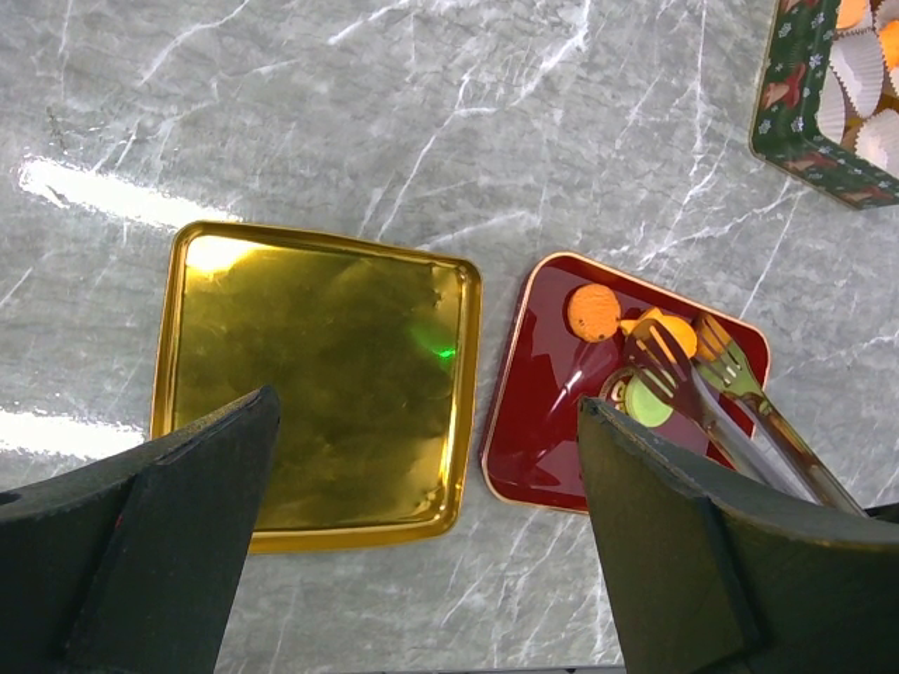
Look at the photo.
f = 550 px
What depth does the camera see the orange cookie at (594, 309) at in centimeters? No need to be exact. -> 38
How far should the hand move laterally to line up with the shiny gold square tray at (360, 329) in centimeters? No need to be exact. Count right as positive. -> -5
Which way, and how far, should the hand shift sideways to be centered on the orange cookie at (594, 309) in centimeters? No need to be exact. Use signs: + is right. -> 11
